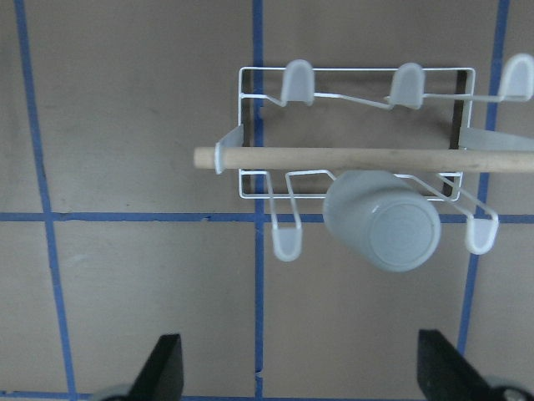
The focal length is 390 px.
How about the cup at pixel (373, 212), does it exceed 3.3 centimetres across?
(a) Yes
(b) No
(a) Yes

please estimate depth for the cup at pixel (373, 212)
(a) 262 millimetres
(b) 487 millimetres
(a) 262 millimetres

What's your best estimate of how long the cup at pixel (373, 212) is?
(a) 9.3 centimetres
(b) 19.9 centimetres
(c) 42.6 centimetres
(a) 9.3 centimetres

